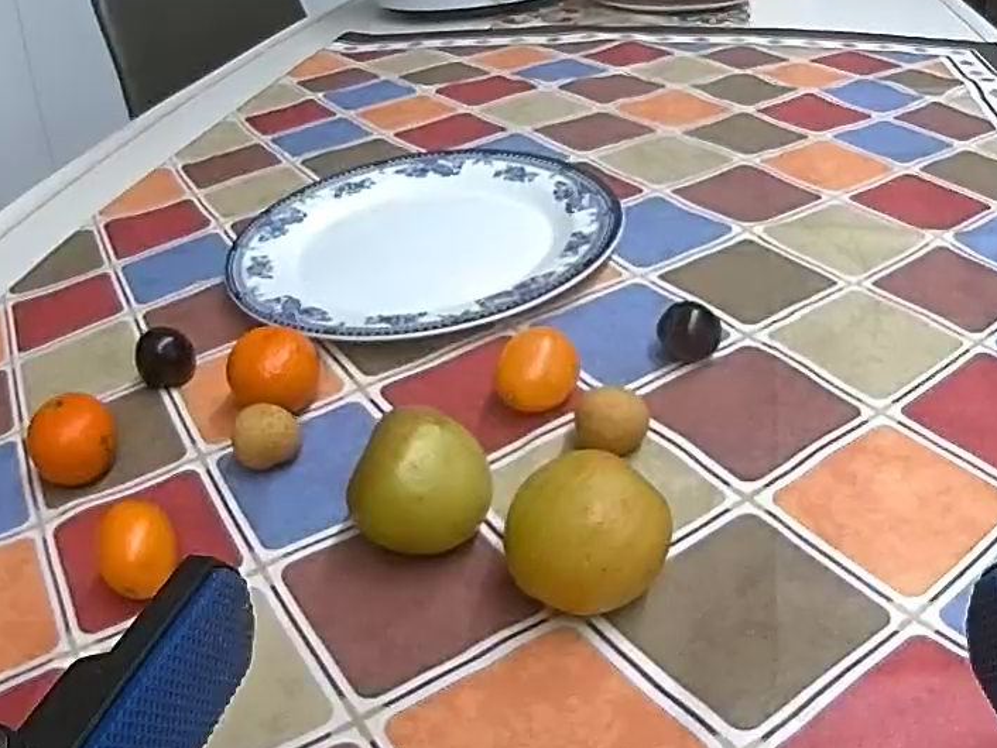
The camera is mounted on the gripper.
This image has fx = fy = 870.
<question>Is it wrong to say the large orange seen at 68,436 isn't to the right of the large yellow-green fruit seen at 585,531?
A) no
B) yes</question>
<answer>A</answer>
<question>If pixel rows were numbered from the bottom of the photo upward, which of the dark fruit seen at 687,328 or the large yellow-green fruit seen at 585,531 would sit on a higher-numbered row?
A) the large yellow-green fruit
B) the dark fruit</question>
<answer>B</answer>
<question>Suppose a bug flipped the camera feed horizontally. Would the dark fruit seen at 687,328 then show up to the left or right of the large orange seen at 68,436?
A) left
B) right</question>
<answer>A</answer>
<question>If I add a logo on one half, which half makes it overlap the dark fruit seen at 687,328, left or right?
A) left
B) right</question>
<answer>B</answer>
